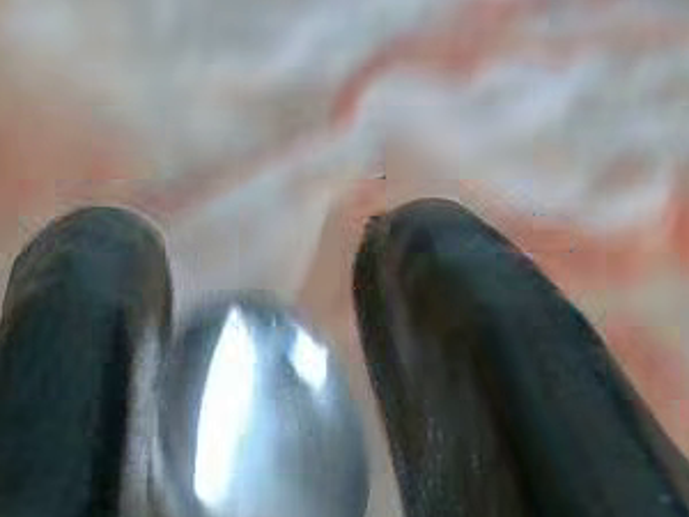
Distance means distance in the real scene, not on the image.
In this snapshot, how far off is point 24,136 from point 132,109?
3.3cm

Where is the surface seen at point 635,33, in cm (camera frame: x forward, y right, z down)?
(34.9, 10.1, -7.8)

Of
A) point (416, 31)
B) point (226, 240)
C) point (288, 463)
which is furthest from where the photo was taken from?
point (416, 31)

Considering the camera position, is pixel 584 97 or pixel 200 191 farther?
pixel 584 97

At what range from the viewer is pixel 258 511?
161 millimetres

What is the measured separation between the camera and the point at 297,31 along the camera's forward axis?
318 millimetres

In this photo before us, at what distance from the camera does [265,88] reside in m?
0.29

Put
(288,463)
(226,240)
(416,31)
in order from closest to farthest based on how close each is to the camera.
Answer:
(288,463), (226,240), (416,31)

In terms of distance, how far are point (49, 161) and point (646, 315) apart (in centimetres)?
15.8

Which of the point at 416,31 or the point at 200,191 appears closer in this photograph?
the point at 200,191

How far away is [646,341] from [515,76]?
0.12 m

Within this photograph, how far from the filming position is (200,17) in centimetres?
31.8

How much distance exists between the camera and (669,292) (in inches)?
9.51

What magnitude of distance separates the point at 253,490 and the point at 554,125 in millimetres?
174

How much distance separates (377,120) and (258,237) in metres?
0.07

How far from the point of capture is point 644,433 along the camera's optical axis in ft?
0.23

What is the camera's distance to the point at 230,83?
11.36 inches

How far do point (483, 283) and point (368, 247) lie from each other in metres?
0.03

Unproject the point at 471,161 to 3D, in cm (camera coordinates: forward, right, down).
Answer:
(27.4, 3.6, -2.7)

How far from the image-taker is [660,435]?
70 mm

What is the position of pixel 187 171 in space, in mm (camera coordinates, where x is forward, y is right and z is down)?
(252, -43, -23)

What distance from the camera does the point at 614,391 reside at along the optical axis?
0.231 ft

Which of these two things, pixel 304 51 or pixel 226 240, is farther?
pixel 304 51
